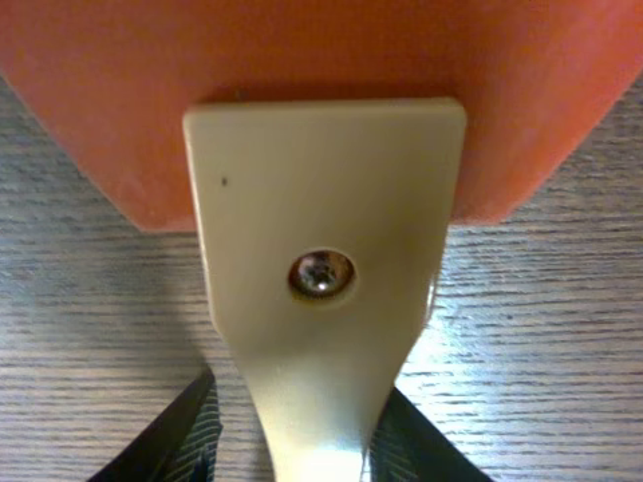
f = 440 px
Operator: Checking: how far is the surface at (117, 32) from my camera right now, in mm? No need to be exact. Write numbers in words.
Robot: Forty-nine millimetres.
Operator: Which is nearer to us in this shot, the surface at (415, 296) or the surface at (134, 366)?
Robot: The surface at (415, 296).
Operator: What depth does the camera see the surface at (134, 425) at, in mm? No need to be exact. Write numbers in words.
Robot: Ninety-nine millimetres.
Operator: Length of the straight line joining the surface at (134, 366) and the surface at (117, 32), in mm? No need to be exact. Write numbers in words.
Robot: Sixty-eight millimetres.
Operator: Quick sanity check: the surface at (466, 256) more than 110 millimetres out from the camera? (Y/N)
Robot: N.
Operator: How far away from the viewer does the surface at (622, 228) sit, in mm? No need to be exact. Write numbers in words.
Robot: Eighty-one millimetres.
